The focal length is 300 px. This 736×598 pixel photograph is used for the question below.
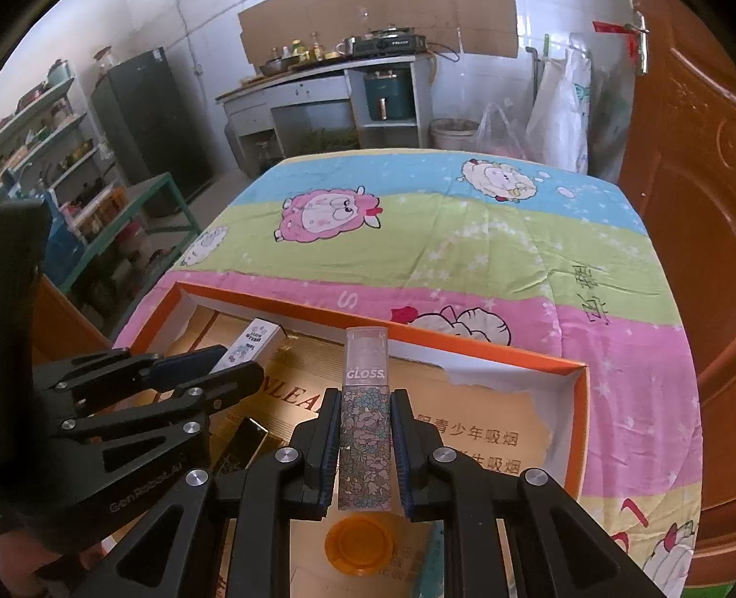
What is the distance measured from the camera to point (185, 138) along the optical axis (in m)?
1.94

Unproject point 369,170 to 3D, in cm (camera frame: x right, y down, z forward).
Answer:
(0.2, -16.6, 35.9)

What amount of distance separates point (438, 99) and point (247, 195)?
1590 mm

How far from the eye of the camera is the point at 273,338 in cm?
17.1

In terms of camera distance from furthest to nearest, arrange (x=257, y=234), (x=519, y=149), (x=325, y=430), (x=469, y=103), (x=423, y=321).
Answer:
1. (x=469, y=103)
2. (x=519, y=149)
3. (x=257, y=234)
4. (x=423, y=321)
5. (x=325, y=430)

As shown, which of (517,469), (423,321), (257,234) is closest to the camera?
(517,469)

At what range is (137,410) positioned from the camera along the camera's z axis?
0.09 metres

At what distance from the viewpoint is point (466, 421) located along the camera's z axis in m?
0.14

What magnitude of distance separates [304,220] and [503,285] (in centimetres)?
20.6

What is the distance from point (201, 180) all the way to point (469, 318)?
281.1cm

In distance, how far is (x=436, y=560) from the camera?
0.303 feet

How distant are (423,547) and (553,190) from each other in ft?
1.17

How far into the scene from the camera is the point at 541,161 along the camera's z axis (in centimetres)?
96.6

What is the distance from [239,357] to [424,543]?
0.14 m

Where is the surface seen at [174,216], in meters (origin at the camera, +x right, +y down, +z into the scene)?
(-1.554, -0.694, 1.983)

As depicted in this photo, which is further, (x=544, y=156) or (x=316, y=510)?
(x=544, y=156)

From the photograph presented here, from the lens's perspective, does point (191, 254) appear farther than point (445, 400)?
Yes

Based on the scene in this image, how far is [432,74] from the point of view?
1313 mm

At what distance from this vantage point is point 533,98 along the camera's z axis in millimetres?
1228

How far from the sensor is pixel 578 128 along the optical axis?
771mm

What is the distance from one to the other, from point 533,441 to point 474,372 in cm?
5.1

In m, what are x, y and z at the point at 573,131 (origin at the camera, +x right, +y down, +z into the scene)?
(0.763, -0.648, 0.786)
